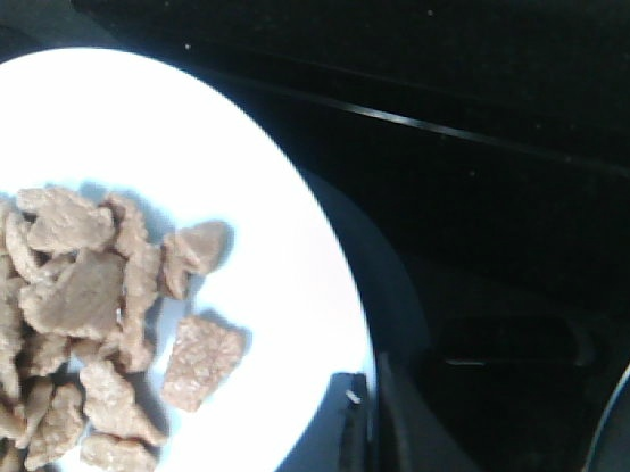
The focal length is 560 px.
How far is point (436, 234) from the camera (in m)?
0.162
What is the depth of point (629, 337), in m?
0.144
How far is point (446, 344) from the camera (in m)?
0.155
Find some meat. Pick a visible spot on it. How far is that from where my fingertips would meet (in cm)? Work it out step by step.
Where the fingertips would meet: pixel (374, 413), depth: about 11.7 cm
Meat: pixel (208, 349), depth: about 15.1 cm
Ahead = object depth - fingertip depth = 15.1 - 11.7 = 3.4 cm
Right of the fingertips: about -4.4 cm
Down from the fingertips: about -0.8 cm
Straight-line distance = sqrt(ahead^2 + right^2 + down^2) = sqrt(3.4^2 + (-4.4)^2 + (-0.8)^2) = 5.6 cm
